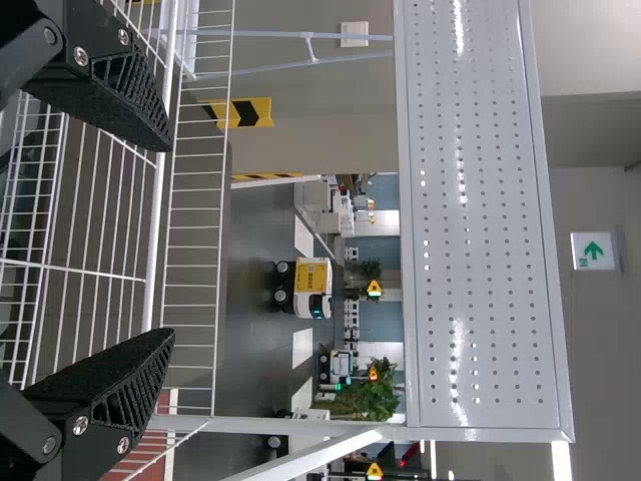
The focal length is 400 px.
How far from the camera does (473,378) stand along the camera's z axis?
1.564 feet

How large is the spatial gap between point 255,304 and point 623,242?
3.44 m

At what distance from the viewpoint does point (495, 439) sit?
18.08 inches

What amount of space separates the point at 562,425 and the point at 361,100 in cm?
143.7

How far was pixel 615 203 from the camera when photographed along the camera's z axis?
2292 mm

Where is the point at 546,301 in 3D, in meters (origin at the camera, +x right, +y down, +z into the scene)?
(0.274, 0.078, 0.485)

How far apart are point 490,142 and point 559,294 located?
21.4cm

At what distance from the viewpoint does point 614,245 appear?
7.506 feet

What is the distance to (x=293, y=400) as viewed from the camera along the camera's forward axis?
19.314 feet

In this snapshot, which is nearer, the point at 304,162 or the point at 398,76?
the point at 398,76

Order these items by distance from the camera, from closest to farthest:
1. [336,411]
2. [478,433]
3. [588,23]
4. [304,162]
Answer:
1. [478,433]
2. [588,23]
3. [304,162]
4. [336,411]

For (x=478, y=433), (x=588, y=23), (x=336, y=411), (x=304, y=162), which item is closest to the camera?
(x=478, y=433)

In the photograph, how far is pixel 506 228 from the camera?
1.660 ft

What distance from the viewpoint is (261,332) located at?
4641mm

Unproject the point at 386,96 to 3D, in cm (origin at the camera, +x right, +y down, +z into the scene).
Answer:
(25.3, -58.9, 163.6)

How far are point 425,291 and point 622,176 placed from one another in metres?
2.38

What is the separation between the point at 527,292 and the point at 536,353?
0.07 meters

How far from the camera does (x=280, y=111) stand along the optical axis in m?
1.69

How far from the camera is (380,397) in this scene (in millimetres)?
8096

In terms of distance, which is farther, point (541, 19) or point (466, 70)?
point (541, 19)

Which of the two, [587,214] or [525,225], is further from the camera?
[587,214]

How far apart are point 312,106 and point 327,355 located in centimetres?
737.0

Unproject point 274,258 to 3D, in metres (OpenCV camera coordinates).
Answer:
(-0.668, 0.266, 5.282)
